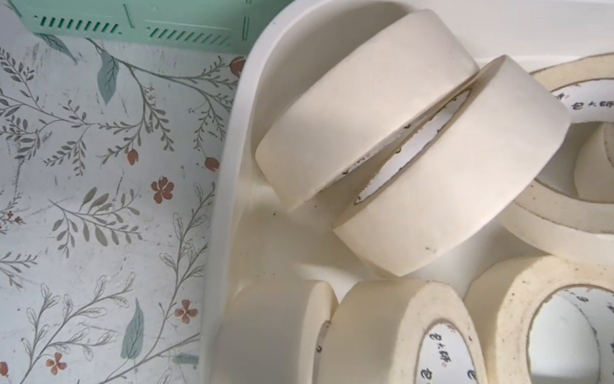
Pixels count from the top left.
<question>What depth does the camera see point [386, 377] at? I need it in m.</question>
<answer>0.161 m</answer>
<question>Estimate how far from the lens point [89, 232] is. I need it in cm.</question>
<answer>22.9 cm</answer>
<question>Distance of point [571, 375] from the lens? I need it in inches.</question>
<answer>11.2 in</answer>
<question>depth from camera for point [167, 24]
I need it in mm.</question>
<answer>246 mm</answer>
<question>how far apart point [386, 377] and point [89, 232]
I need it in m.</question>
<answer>0.195 m</answer>
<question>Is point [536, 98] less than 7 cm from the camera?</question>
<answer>no</answer>
